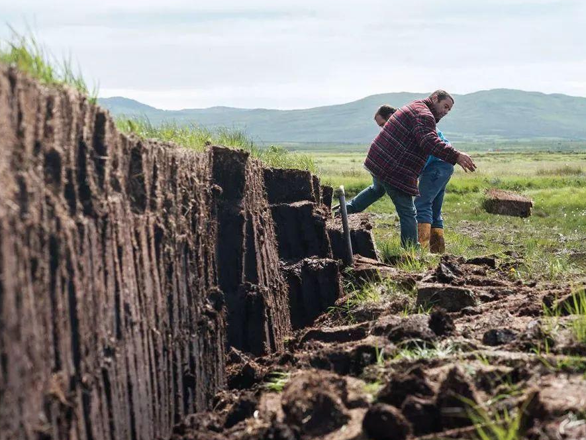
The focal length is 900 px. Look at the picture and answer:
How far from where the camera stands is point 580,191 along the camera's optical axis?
24325mm

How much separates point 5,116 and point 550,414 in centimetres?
237

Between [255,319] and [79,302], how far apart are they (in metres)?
2.79

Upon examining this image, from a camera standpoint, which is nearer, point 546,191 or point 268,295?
point 268,295

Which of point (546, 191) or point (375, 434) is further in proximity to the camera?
point (546, 191)

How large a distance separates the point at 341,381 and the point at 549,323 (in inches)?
68.7

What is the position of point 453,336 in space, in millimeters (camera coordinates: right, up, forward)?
(931, -673, 5249)

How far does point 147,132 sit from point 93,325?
2.56m

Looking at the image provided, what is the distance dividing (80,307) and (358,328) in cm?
271

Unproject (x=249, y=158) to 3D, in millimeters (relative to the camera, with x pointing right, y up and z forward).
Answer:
(-339, 482, 7100)

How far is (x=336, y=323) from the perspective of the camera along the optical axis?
280 inches

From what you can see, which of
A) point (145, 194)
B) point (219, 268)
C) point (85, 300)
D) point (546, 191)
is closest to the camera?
point (85, 300)

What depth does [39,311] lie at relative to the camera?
127 inches

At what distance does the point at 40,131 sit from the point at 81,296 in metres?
0.68

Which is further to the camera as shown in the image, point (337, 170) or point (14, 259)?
point (337, 170)

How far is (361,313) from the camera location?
6.84 m

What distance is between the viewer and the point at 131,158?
4584 millimetres

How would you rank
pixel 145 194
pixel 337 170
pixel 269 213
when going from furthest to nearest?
pixel 337 170 → pixel 269 213 → pixel 145 194

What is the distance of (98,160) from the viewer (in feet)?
13.3

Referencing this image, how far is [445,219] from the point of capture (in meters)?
20.4

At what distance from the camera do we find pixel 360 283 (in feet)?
26.8

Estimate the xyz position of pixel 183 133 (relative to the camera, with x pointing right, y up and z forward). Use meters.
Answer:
(-0.82, 0.64, 6.68)

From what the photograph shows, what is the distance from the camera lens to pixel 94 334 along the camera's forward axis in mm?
3757
